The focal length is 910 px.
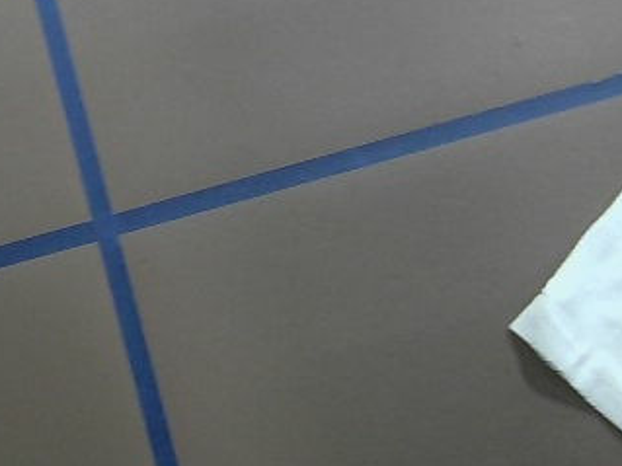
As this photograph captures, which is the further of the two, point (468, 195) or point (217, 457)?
point (468, 195)

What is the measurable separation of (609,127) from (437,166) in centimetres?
8.1

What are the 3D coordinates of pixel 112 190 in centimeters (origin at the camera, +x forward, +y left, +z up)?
(40.1, 8.9, 1.9)

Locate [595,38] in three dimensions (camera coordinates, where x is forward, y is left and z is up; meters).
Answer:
(0.441, -0.129, 0.090)

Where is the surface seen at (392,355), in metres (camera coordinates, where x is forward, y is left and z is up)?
(0.407, -0.036, -0.054)

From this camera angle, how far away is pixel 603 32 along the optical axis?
44.2 cm

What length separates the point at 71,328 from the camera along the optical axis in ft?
1.277

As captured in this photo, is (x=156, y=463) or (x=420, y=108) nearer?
(x=156, y=463)

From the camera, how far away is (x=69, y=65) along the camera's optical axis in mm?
406

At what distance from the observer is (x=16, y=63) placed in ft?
1.322

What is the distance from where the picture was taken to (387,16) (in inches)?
16.90

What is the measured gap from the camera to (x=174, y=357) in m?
0.394

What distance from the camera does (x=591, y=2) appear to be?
1.453ft

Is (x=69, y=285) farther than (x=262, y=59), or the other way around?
(x=262, y=59)

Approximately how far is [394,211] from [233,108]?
87 millimetres

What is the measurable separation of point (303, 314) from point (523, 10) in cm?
17.5

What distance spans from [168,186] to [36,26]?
9.6 centimetres

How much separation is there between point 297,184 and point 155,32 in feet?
0.315

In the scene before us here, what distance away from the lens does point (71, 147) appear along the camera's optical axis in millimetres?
401

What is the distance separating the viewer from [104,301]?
39.3 centimetres

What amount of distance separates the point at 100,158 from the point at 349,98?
117 millimetres
